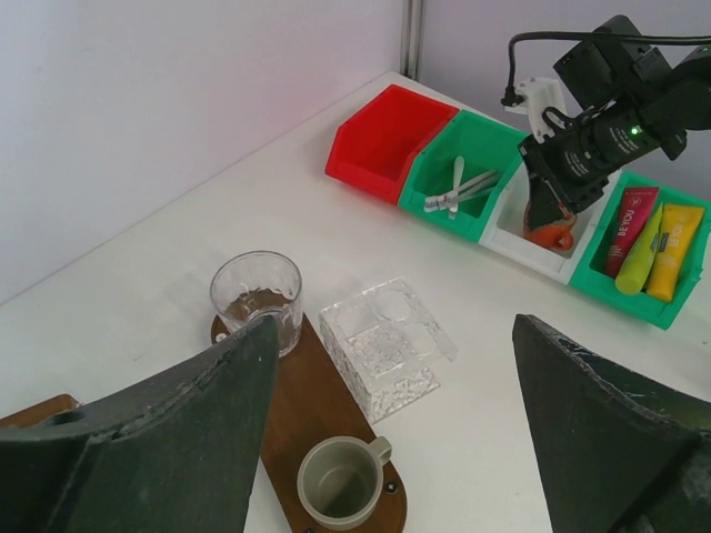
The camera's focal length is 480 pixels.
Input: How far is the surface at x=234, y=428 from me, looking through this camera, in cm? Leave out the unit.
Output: 11.1
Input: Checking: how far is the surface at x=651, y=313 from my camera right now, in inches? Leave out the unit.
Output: 20.3
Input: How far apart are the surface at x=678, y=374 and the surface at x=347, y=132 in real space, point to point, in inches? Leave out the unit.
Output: 20.5
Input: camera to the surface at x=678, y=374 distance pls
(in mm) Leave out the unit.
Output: 503
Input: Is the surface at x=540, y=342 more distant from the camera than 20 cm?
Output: No
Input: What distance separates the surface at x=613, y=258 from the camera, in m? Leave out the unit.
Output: 0.556
